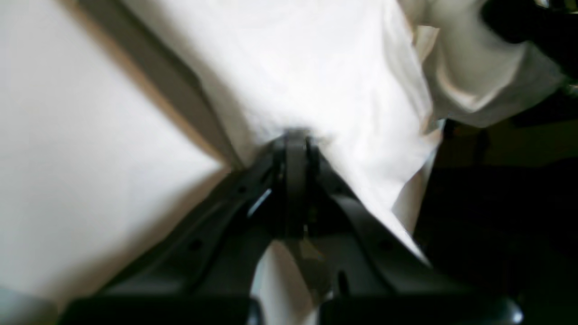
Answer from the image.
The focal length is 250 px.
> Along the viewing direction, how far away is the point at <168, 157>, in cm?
9.9
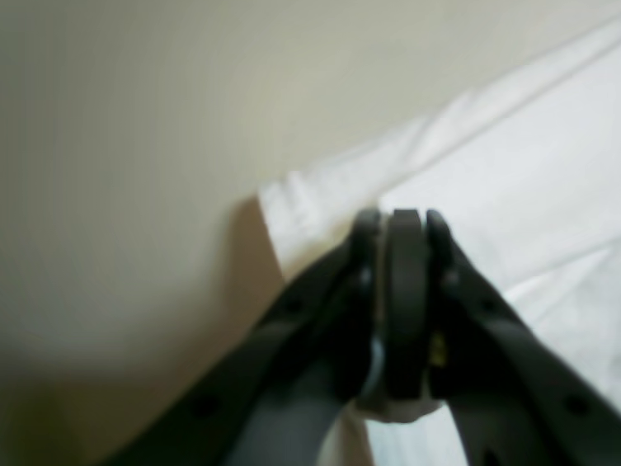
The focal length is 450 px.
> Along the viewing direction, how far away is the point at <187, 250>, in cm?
21.7
